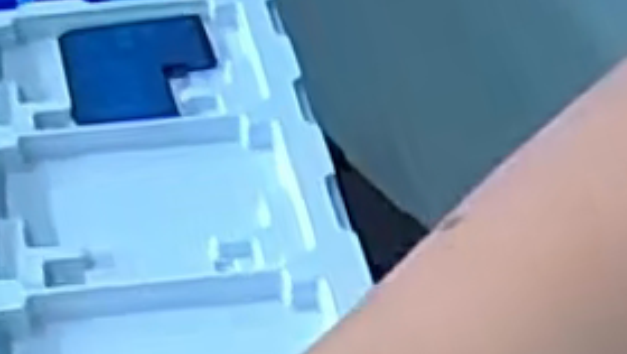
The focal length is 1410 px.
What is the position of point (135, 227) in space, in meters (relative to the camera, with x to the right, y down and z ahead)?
(-0.067, 0.019, 0.529)

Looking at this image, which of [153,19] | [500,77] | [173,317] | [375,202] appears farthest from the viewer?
[500,77]

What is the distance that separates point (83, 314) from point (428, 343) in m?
0.231

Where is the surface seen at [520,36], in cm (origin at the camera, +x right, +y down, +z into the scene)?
(31.5, -21.4, 223.8)

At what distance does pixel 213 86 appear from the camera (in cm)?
60.5

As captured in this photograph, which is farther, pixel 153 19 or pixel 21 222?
pixel 153 19

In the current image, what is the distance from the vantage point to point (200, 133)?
1.891 feet

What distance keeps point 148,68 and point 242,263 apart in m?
0.138

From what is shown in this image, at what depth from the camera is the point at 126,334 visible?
0.492 meters

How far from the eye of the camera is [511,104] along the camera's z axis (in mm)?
2331

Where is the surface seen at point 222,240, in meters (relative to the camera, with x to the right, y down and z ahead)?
(-0.034, 0.024, 0.524)

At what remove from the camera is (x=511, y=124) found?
2.343m

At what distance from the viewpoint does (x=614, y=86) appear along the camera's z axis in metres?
0.320

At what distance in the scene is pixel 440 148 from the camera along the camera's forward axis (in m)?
2.240

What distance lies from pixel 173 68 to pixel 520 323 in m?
0.363

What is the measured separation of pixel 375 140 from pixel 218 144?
1.609 m

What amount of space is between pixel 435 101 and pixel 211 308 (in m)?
1.716

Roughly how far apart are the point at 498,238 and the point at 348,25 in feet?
5.690

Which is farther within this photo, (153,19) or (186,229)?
(153,19)

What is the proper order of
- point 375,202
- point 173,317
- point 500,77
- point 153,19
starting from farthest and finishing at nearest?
point 500,77, point 153,19, point 375,202, point 173,317

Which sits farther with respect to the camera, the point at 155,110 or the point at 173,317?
the point at 155,110

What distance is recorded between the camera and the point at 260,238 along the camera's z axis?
0.528 metres

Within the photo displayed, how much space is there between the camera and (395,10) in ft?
6.768
